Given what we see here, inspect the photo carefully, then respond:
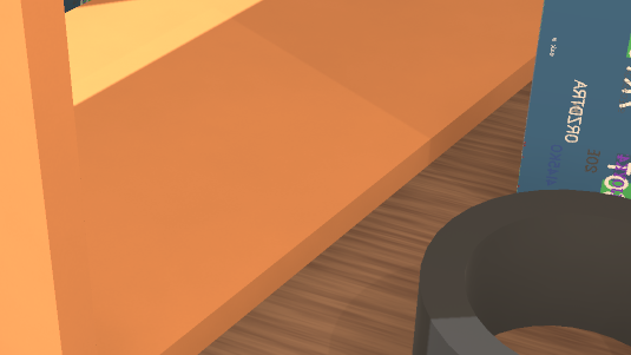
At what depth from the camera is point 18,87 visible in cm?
29.9

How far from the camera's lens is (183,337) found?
397mm

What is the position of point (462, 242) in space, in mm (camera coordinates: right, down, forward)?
(46, 20, 384)

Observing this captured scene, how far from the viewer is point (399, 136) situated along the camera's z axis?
49.6 centimetres

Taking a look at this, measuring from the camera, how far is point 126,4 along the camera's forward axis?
23.00 inches

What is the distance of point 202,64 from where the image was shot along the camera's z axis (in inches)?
21.23

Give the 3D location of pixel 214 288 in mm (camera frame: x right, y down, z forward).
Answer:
(-34, 38, 416)

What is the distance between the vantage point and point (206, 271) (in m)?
0.423

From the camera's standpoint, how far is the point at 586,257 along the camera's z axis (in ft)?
1.337

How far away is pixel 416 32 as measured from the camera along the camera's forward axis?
1.864 feet

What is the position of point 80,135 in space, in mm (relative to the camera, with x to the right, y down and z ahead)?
(-94, -17, 491)

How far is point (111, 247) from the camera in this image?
43.3 cm
